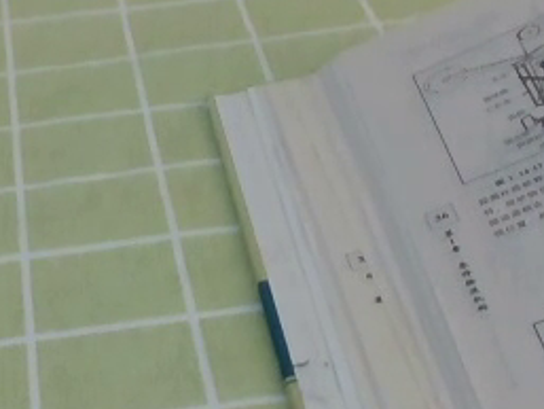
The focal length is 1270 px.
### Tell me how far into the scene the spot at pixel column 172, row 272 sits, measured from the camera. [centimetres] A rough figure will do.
40 cm

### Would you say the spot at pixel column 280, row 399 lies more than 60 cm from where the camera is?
No

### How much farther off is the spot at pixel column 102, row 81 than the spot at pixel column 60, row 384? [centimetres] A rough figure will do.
14 cm

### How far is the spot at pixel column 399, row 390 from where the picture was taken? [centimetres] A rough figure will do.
35 cm

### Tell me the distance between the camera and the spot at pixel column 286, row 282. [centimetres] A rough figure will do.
39 cm

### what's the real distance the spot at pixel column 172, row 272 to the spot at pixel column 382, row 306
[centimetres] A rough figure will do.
7 cm

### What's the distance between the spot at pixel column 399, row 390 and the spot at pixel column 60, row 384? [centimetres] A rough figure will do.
10 cm

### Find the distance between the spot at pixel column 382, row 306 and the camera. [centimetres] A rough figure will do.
38 cm

